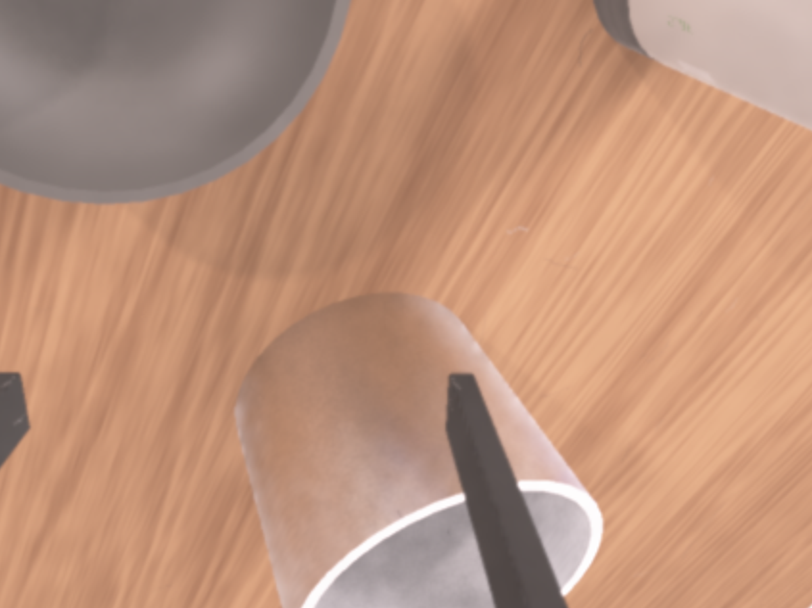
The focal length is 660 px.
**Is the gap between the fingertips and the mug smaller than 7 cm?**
yes

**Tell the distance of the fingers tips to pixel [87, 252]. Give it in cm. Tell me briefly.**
Pixel [87, 252] sits 7 cm from the gripper's fingertips.

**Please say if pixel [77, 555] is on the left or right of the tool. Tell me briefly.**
To grasp pixel [77, 555], the jaws have to slide left.

